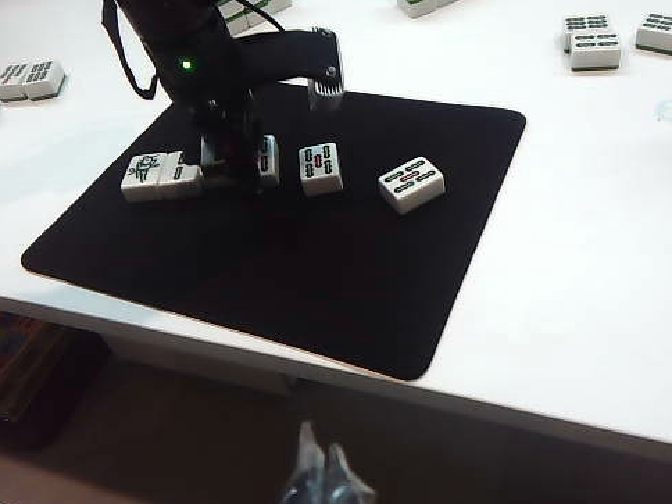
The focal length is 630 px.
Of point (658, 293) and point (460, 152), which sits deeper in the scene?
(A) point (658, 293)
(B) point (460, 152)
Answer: (B)
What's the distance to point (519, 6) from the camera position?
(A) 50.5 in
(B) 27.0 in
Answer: (B)
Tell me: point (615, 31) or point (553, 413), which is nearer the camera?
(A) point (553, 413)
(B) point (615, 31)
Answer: (A)
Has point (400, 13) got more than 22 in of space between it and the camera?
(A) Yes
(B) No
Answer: (A)
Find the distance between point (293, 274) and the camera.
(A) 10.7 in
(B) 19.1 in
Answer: (B)
